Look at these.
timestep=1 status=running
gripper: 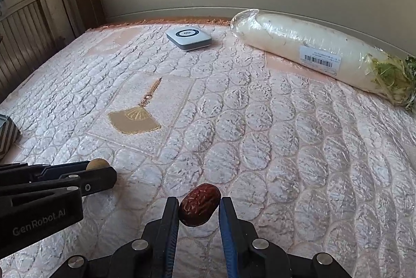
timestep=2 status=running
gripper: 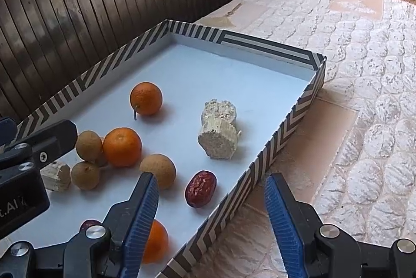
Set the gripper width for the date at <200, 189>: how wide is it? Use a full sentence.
A gripper closing on the date at <200, 189> needs an opening of about 0.8 inches.
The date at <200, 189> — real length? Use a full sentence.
Physically, the date at <200, 189> is about 1.1 inches in length.
